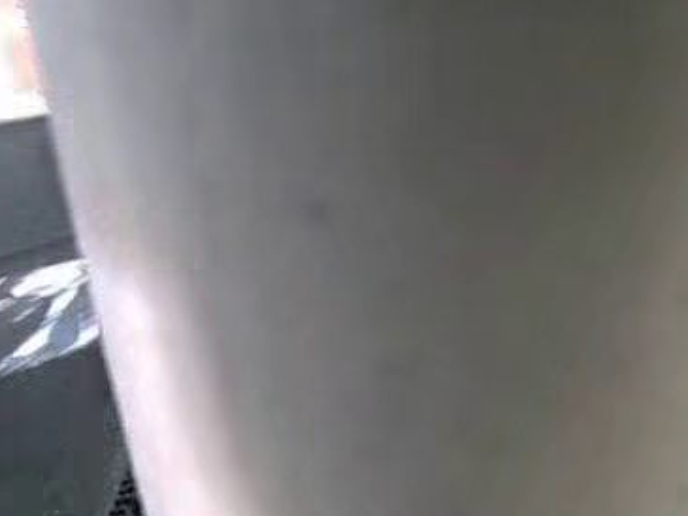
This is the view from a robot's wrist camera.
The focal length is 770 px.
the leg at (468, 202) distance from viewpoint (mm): 46
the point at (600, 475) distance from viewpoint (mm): 55
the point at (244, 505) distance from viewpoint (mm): 61
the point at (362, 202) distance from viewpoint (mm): 46
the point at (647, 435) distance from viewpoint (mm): 53
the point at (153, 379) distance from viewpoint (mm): 60
